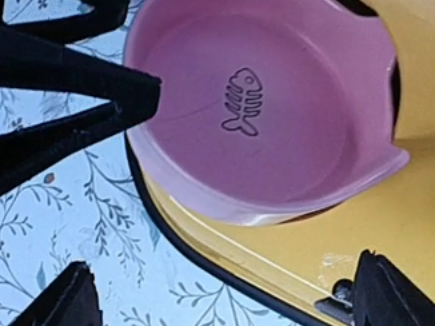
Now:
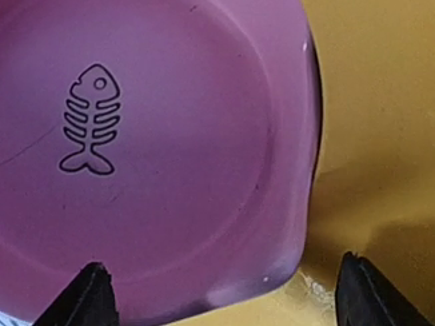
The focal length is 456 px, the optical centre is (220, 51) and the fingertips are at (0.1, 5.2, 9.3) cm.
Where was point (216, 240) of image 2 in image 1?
[323, 179]
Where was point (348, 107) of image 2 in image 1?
[415, 105]
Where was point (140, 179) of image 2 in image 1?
[274, 142]
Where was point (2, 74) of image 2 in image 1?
[184, 60]
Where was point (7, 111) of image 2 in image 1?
[185, 85]
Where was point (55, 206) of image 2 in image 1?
[217, 150]
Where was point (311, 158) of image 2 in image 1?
[390, 130]
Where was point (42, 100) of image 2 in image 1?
[209, 83]
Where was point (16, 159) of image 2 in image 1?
[190, 116]
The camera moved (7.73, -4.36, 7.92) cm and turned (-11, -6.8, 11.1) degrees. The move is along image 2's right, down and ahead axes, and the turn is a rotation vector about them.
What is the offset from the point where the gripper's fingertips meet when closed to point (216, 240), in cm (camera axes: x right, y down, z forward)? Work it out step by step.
Match in image 1: (323, 179)
Lens distortion: large, but it has little effect on this depth
Without the rotation = (323, 179) rotated by (11, 6.8, -11.1) degrees = (392, 64)
Parallax in x = 392 - 216 = 176 px
Pixels from centre = 392 - 220 = 172 px
Depth = (focal length * move right - pixels from centre * move ahead) / parallax = (456 * 7.73 - 172 * 7.92) / 176 = (3524.88 - 1362.24) / 176 = 2162.64 / 176 = 12.3 cm
Right of the camera ~ -0.1 cm
Down from the camera ~ 5.4 cm
From the fingertips = (right, down, depth) - fingertips = (-0.1, 5.4, 12.3) - (0.1, 5.2, 9.3) = (-0.2, 0.2, 3.0) cm
Between the fingers? no
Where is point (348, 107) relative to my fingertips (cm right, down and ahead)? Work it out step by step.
Match in image 1: (415, 105)
Lens distortion: large, but it has little effect on this depth
Without the rotation = (415, 105) rotated by (11, 6.8, -11.1) degrees = (482, -28)
Parallax in y = -28 - 107 = -135 px
Pixels from centre = -28 - 51 = -79 px
Depth = (focal length * move down - pixels from centre * move ahead) / parallax = (456 * (-4.36) - (-79) * 7.92) / (-135) = (-1988.16 - (-625.68)) / (-135) = -1362.48 / (-135) = 10.1 cm
Right of the camera = (x - centre x) * depth / focal length = (348 - 220) * 10.1 / 456 = 2.8 cm
Down from the camera = (y - centre y) * depth / focal length = (107 - 51) * 10.1 / 456 = 1.2 cm
From the fingertips = (right, down, depth) - fingertips = (2.8, 1.2, 10.1) - (0.1, 5.2, 9.3) = (2.7, -4.0, 0.8) cm
Between the fingers? no
